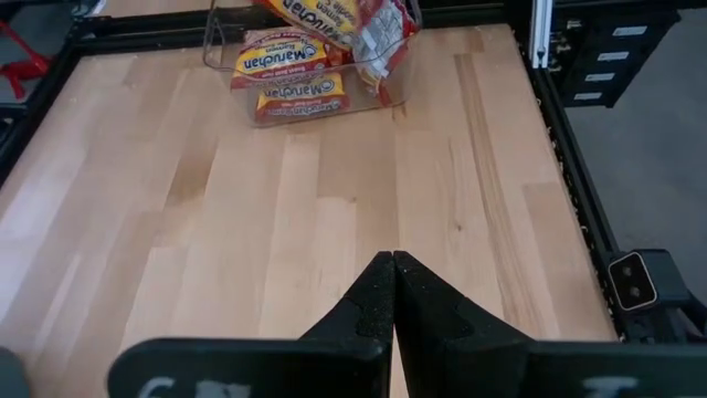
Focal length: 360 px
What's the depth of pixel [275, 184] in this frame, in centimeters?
About 43.8 cm.
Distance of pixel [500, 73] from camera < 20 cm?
No.
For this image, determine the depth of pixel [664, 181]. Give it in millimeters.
Approximately 1249 mm.
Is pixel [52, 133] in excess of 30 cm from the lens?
Yes.
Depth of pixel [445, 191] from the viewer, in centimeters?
Around 41.1 cm.
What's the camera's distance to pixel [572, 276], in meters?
I'd say 0.349 m.
